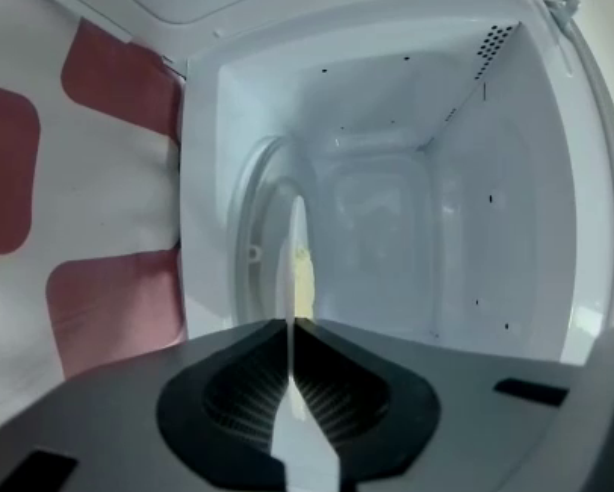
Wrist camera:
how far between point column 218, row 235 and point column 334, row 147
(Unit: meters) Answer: ~0.246 meters
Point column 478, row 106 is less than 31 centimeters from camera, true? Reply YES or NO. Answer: YES
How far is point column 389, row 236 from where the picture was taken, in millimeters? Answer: ~339 millimeters
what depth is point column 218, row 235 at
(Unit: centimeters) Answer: ~11.4 centimeters
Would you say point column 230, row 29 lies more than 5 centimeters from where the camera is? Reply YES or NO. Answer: YES
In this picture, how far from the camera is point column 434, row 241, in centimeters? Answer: ~31.2 centimeters
